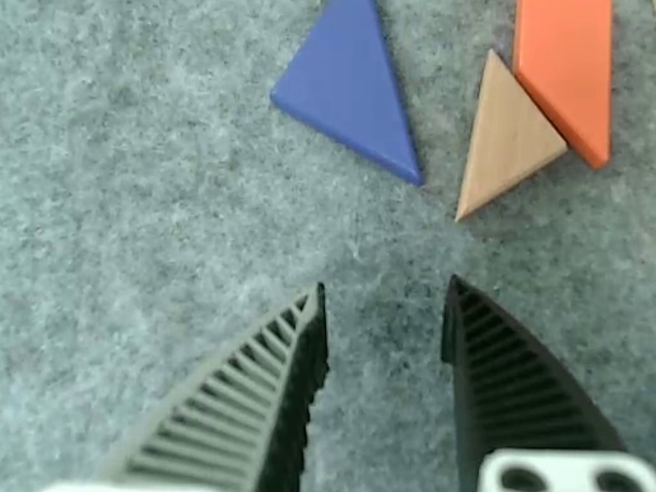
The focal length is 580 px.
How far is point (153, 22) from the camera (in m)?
0.171
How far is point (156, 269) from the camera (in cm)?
15.5
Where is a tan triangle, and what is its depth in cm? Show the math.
Pixel: (506, 140)
Edge pixels: (472, 135), (563, 152)
Apparent span = √((563 - 472)² + (152 - 135)²) = 93 px
True span ≈ 2.4 cm
Distance from the camera = focal length · true span / apparent span = 580 · 2.4 / 93 = 15.0 cm
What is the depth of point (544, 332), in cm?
15.3
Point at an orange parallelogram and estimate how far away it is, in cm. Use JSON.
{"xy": [564, 38], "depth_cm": 16.1}
